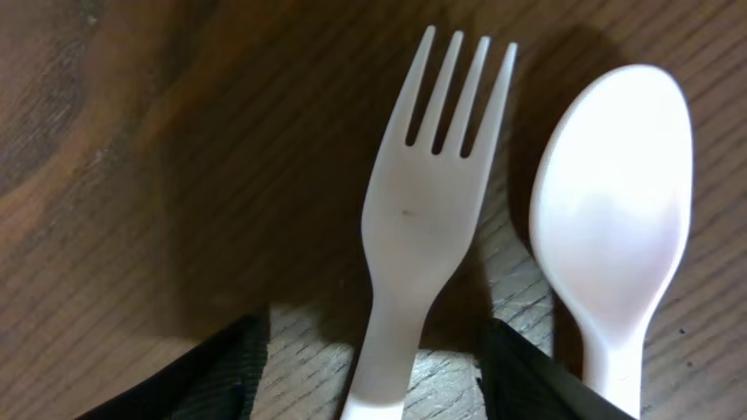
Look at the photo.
To tow the adjacent spoon at <613, 222> over to the fork at <426, 200>, which way should the robot drag it, left or right? Left.
When the adjacent spoon at <613, 222> and the fork at <426, 200> are slid together sideways, which edge of the adjacent spoon at <613, 222> makes contact, right or left? Left.
